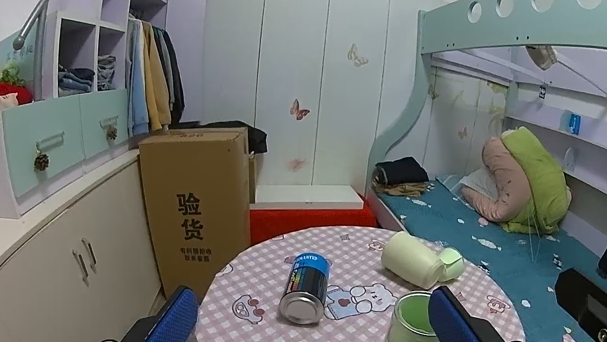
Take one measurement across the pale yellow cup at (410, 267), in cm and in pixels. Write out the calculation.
Physical span ~ 7.3 cm
Edge pixels: (403, 279), (425, 245)
Apparent span = sqrt((425 - 403)**2 + (279 - 245)**2) = 40 px
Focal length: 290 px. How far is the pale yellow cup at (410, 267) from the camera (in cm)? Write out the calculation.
Depth = focal length * physical span / apparent span = 290 * 7.3 / 40 = 52.9 cm
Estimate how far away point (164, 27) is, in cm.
134.6
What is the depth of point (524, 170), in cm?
133.8
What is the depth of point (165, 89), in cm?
124.0
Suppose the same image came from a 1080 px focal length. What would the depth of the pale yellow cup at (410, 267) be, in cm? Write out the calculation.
Depth = focal length * physical span / apparent span = 1080 * 7.3 / 40 = 197.1 cm
